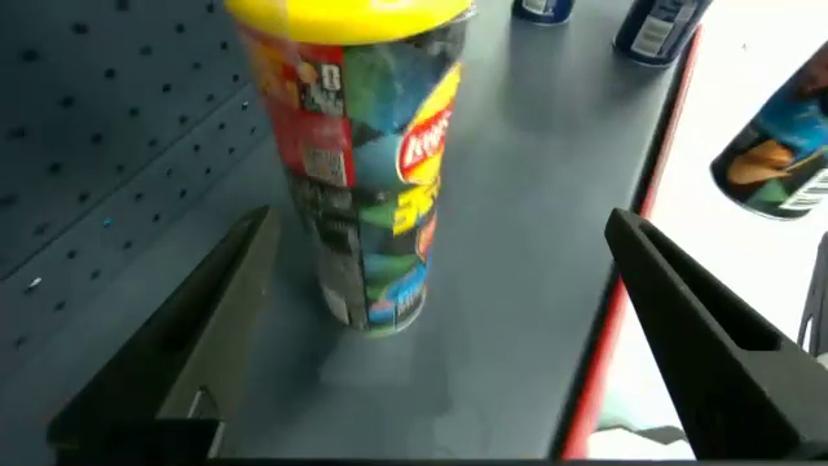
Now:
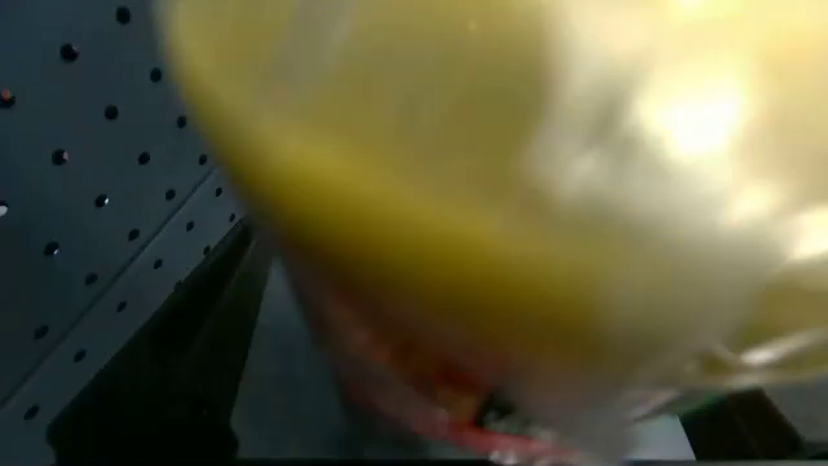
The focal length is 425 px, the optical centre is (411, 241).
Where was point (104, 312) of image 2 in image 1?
[158, 167]
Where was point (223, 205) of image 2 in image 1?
[246, 115]
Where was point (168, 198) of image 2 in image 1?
[209, 99]
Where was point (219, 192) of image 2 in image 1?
[245, 104]
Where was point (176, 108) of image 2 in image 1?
[221, 33]
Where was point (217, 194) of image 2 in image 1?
[244, 106]
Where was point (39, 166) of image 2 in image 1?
[134, 52]
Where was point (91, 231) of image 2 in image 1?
[157, 105]
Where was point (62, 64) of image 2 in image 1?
out of view
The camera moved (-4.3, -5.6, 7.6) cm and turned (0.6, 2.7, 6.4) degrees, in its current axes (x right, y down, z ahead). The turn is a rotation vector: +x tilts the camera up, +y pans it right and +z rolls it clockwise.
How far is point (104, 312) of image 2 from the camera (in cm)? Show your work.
Match in image 1: (158, 167)
Lens distortion: small
Corrected for the turn = (158, 167) rotated by (-0.6, -2.7, -6.4) degrees = (124, 200)
Parallax in y = 200 - 312 = -112 px
Pixels from centre = 200 - 241 = -41 px
Depth = (focal length * move down - pixels from centre * move ahead) / parallax = (425 * (-5.6) - (-41) * 7.6) / (-112) = (-2380 - (-311.6)) / (-112) = -2068.4 / (-112) = 18.5 cm
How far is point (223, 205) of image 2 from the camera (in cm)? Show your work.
Match in image 1: (246, 115)
Lens distortion: small
Corrected for the turn = (246, 115) rotated by (-0.6, -2.7, -6.4) degrees = (210, 138)
Parallax in y = 138 - 205 = -67 px
Pixels from centre = 138 - 241 = -103 px
Depth = (focal length * move down - pixels from centre * move ahead) / parallax = (425 * (-5.6) - (-103) * 7.6) / (-67) = (-2380 - (-782.8)) / (-67) = -1597.2 / (-67) = 23.8 cm
